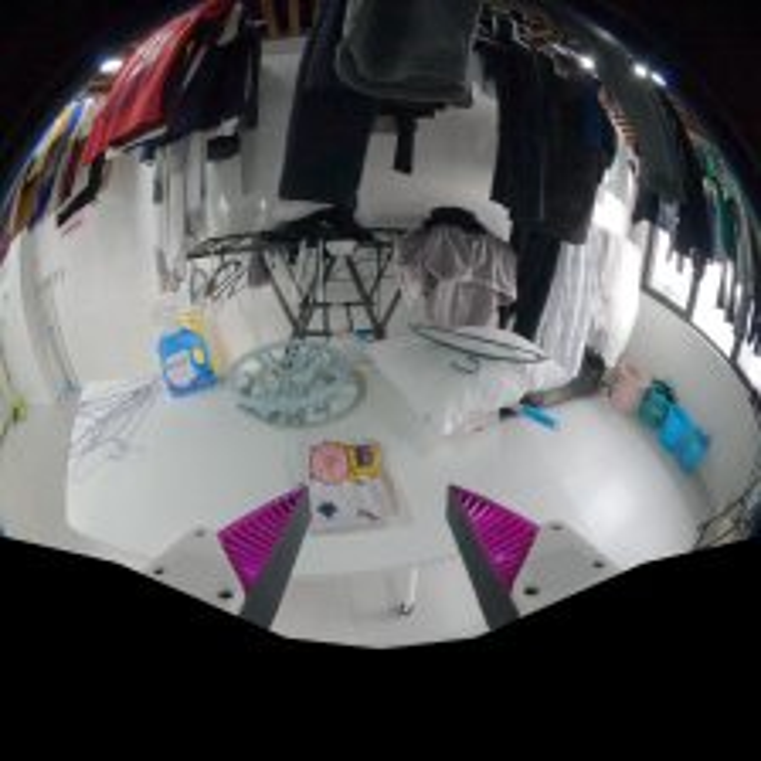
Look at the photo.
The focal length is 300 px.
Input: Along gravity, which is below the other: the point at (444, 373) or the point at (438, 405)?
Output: point at (438, 405)
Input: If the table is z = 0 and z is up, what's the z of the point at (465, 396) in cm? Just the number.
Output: 10.8
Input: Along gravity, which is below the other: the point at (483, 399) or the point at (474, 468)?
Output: point at (474, 468)
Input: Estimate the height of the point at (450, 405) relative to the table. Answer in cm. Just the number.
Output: 9.7
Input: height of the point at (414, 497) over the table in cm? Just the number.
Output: 0.0
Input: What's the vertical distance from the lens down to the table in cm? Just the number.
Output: 46.2
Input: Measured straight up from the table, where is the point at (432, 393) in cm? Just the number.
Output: 10.2
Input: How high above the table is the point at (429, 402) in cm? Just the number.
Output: 8.7
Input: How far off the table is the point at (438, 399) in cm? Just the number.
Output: 9.9
